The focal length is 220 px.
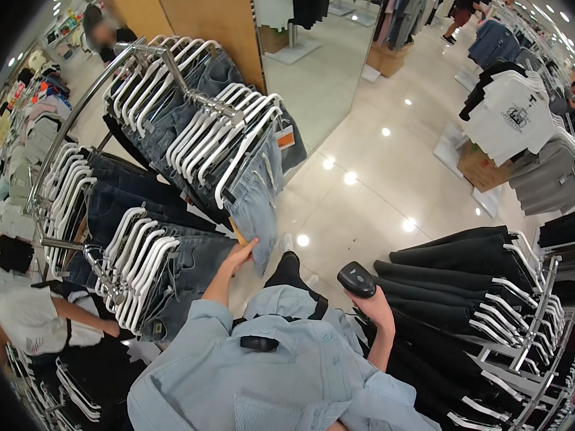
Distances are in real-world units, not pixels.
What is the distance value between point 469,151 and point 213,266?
7.531 feet

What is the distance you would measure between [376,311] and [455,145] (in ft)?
6.977

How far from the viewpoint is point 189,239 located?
0.627 m

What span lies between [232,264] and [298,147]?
59.5 centimetres

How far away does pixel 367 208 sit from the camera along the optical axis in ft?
5.311

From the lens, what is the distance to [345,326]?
0.502 m

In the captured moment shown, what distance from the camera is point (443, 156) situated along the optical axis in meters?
1.668

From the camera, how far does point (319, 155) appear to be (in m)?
1.744

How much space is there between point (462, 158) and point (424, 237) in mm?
1003

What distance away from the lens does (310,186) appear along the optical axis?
170.3 centimetres

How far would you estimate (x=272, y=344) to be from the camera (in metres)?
0.290

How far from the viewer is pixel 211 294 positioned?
19.12 inches

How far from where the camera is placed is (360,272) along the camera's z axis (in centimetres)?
46.4

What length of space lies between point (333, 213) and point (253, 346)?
1.498 m

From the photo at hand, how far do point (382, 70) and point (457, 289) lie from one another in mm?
2277

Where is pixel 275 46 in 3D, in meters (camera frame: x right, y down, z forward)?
(-0.164, -1.816, 1.873)

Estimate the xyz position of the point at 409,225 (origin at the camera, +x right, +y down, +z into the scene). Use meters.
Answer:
(0.917, 0.077, 1.496)

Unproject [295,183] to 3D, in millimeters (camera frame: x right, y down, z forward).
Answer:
(61, -246, 1712)
